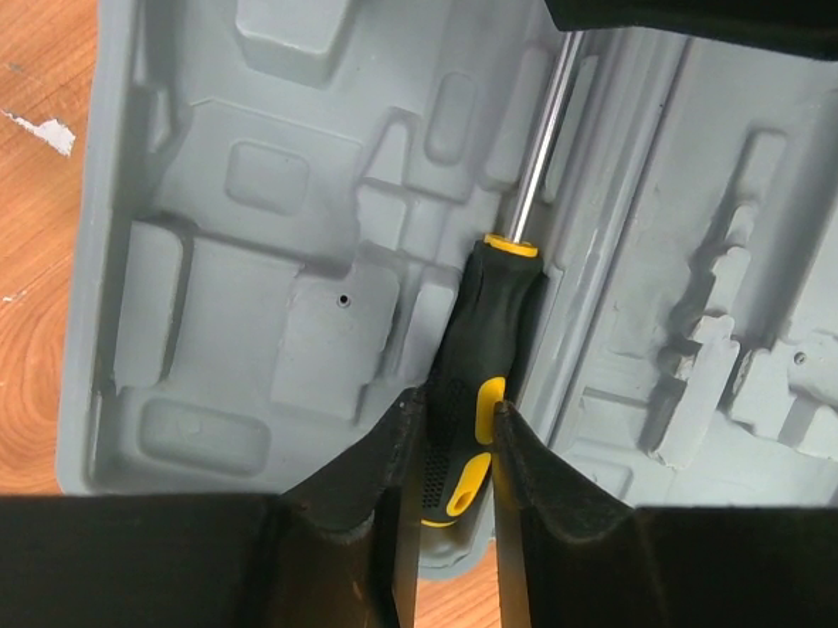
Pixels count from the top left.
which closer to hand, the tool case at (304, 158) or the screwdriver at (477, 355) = The screwdriver
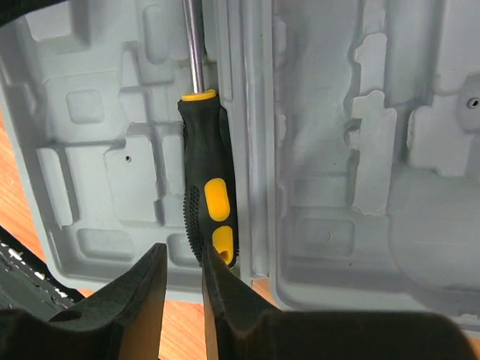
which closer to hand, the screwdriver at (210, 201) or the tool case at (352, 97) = The screwdriver
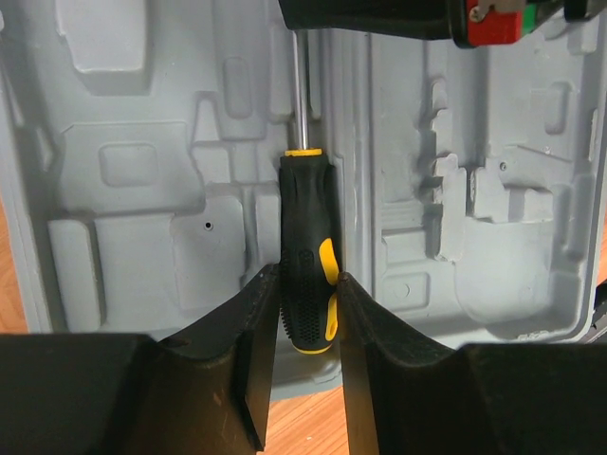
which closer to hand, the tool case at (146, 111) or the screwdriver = The screwdriver
